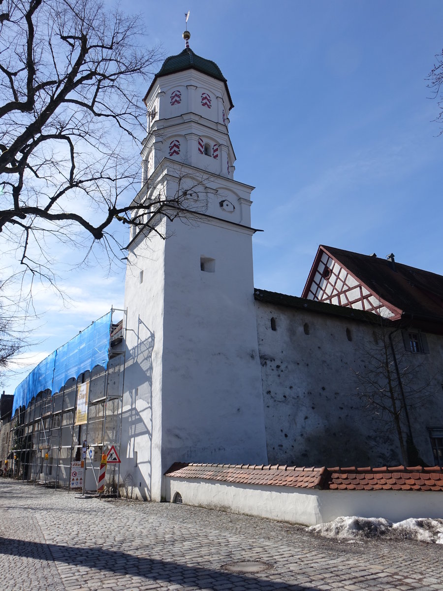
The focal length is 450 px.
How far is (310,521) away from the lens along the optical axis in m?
7.20

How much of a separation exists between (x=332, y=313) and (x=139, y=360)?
7.58 meters

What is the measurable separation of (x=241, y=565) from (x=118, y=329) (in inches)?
545

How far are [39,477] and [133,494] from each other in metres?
11.9

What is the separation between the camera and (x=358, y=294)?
20.4m

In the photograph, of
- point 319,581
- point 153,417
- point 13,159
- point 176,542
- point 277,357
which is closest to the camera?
point 319,581

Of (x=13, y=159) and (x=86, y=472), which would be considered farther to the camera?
(x=86, y=472)

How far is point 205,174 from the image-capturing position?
16.8 m

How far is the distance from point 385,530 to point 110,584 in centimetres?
386

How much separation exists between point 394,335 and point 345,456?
229 inches

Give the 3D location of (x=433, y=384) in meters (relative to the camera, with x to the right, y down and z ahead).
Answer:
(8.92, 3.74, 18.95)

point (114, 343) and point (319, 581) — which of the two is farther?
point (114, 343)

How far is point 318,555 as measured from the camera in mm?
5203

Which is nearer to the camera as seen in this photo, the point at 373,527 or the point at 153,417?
the point at 373,527

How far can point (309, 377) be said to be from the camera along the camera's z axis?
15.9 metres

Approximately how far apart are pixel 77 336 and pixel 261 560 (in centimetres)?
1497

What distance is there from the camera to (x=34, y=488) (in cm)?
1942

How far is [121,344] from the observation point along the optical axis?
16.8 m

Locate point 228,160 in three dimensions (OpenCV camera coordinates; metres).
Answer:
(0.29, -5.48, 18.34)

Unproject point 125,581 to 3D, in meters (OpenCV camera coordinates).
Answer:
(-0.92, 2.74, 4.31)

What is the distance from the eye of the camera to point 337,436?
1570 centimetres

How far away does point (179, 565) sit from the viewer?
191 inches

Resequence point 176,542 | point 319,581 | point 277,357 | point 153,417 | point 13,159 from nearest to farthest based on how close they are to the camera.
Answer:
point 319,581
point 176,542
point 13,159
point 153,417
point 277,357
